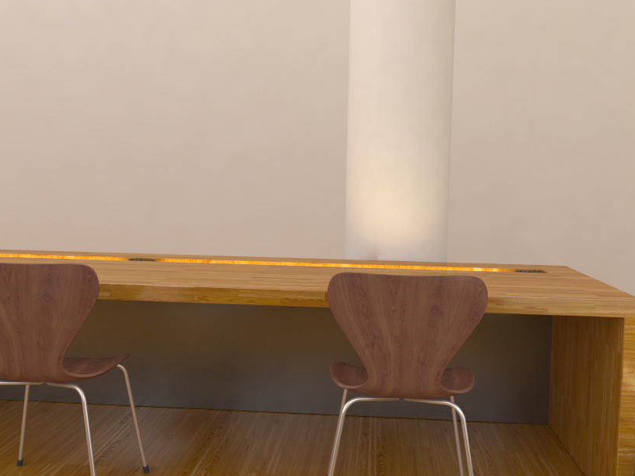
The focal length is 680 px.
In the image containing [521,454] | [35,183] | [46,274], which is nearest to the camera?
[46,274]

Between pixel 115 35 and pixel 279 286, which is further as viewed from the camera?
pixel 115 35

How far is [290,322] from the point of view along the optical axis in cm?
266

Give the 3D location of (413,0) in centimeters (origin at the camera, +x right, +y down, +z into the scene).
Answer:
(36, -90, 258)

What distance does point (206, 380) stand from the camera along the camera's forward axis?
106 inches

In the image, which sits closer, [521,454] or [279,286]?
[279,286]

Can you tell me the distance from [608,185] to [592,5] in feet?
3.66

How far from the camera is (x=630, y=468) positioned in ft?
6.13

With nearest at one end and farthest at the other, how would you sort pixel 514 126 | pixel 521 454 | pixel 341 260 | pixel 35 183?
pixel 521 454 < pixel 341 260 < pixel 514 126 < pixel 35 183

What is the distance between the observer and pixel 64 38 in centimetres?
447

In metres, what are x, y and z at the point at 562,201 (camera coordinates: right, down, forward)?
(1.55, -0.23, 4.29)

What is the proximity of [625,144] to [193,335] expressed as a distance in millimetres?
3009

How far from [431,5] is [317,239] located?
210 centimetres

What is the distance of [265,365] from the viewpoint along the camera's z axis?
8.79 feet

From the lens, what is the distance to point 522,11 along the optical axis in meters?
4.21

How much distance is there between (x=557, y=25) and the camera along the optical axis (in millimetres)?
4203

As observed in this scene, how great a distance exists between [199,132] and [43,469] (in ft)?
8.87

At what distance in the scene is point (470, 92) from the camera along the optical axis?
169 inches

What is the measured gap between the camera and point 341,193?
4.40 m

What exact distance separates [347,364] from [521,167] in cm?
273

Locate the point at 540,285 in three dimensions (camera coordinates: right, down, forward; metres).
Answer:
(0.68, 0.14, 2.07)

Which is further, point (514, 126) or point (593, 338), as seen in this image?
point (514, 126)

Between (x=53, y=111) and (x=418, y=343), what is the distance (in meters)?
3.64
